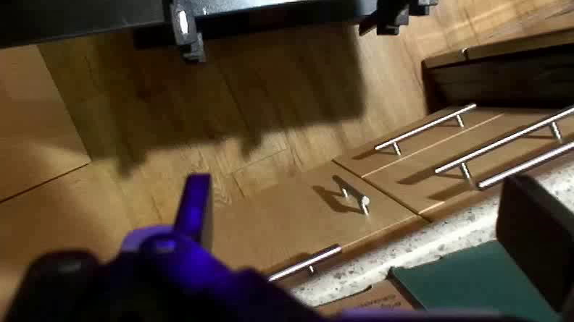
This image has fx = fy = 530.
[INFO] camera range to the surface at (409, 200): 71.7 cm
[INFO] distance from camera to the surface at (313, 90): 131.1 cm
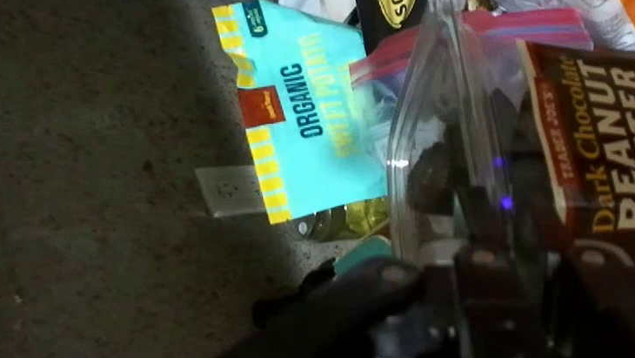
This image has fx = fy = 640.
[INFO] camera range to the surface at (292, 105): 62.7 cm
[INFO] distance from camera to the surface at (337, 17): 73.0 cm
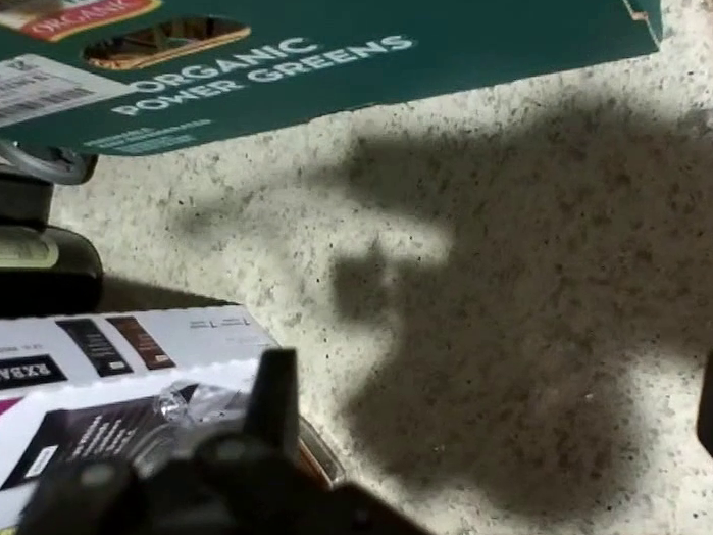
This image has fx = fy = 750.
[INFO] camera range to the surface at (197, 231): 60.0 cm
[INFO] distance from camera to the surface at (126, 466): 11.1 cm
